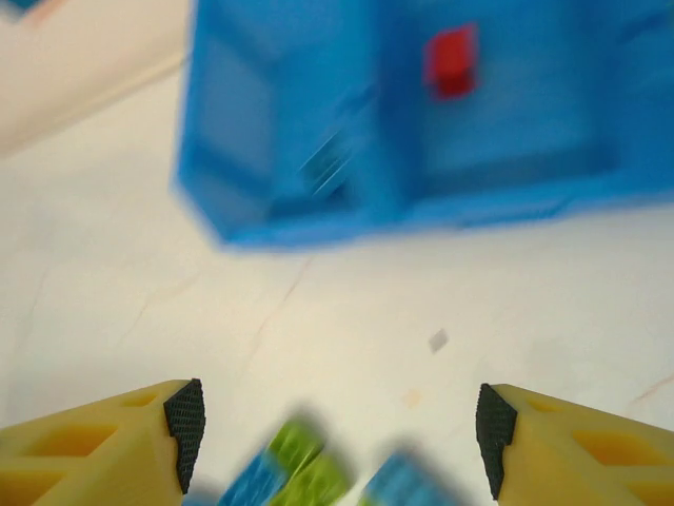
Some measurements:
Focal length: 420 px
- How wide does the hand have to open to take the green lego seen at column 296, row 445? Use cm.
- 3.5cm
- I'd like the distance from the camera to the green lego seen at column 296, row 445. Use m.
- 0.323m
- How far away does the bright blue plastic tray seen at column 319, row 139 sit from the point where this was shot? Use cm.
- 39.8cm
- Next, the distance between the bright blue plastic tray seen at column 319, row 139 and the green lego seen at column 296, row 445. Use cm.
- 27.0cm
